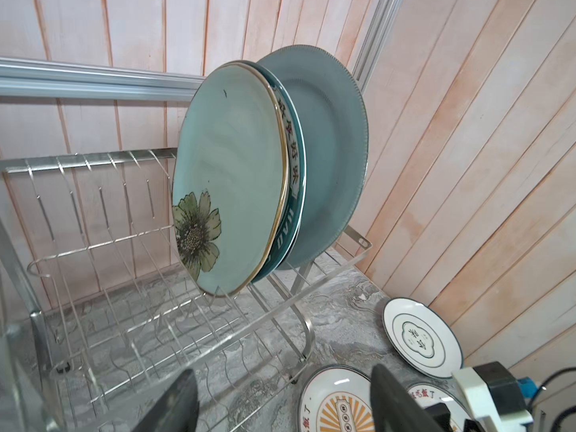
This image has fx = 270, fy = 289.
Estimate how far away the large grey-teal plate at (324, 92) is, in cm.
24.7
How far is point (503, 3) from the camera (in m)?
0.502
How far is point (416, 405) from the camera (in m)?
0.073
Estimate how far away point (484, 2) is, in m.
0.519
